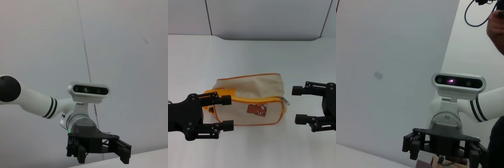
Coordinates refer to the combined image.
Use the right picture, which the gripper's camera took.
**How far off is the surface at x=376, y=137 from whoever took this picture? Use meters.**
0.892 m.

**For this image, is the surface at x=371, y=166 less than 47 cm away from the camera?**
Nope.

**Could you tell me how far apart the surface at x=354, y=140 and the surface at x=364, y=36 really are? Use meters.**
0.357 m.

